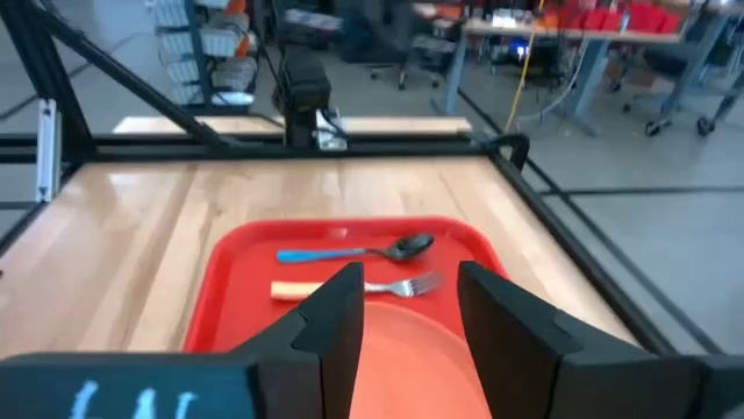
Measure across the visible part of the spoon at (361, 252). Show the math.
Real span ≈ 19.1 cm
Edges: (282, 262), (431, 245)
Apparent span = √((431 − 282)² + (262 − 245)²) = 150 px
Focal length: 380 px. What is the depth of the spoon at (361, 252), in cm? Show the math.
Distance = focal length × real span ÷ apparent span = 380 × 19.1 ÷ 150 = 48.4 cm
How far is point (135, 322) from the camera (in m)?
0.39
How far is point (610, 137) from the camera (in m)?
3.06
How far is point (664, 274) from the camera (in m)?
1.80
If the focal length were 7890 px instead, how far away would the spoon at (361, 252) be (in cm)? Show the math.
Distance = focal length × real span ÷ apparent span = 7890 × 19.1 ÷ 150 = 1004.7 cm
